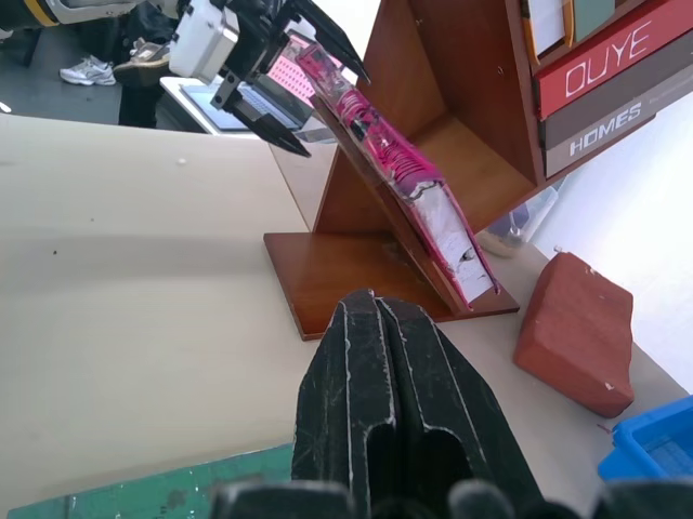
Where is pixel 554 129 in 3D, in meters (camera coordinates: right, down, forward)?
(0.167, -0.102, 0.332)

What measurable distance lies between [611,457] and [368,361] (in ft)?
1.316

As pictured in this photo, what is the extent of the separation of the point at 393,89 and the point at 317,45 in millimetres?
152

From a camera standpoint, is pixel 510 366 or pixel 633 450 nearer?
pixel 633 450

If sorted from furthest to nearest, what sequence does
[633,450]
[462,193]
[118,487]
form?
[462,193]
[633,450]
[118,487]

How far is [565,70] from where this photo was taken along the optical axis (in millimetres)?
294

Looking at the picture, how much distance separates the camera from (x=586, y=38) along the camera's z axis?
0.284 m

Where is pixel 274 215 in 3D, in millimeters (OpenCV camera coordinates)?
(-84, -55, 543)

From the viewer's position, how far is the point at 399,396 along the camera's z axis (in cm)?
6.3

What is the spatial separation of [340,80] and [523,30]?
0.127m

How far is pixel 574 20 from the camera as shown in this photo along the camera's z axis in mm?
274

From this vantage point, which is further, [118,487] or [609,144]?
[609,144]

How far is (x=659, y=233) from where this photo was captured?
710 mm

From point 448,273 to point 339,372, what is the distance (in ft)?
0.806

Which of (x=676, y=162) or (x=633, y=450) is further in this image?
(x=676, y=162)

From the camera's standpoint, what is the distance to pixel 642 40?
301 mm

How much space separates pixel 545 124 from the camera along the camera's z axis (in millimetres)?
326

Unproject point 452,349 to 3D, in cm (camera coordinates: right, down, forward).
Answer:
(1.9, 1.5, 7.2)

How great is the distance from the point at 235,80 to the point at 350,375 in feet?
0.976

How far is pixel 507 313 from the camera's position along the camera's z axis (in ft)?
1.748

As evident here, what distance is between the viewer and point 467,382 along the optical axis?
0.215 ft

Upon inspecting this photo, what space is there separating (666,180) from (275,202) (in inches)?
24.20

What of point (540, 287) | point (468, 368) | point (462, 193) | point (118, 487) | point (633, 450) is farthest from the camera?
point (540, 287)
